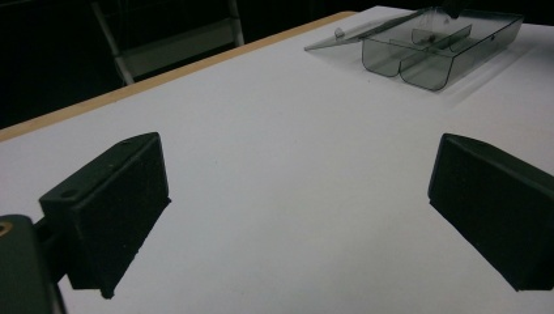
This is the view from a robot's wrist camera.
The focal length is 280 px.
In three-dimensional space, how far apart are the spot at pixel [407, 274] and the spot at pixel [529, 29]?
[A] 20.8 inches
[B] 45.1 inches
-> A
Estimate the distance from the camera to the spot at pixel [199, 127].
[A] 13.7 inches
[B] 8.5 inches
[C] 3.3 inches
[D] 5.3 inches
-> A
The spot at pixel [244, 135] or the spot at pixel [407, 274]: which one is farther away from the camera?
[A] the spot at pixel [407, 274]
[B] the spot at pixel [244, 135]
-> B
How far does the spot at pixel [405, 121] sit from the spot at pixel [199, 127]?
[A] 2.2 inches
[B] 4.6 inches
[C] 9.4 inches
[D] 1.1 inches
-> C
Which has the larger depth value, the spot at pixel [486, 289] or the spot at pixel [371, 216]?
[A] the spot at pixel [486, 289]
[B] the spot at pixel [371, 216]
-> B
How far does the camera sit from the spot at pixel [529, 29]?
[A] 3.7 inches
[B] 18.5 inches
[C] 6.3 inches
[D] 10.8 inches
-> B
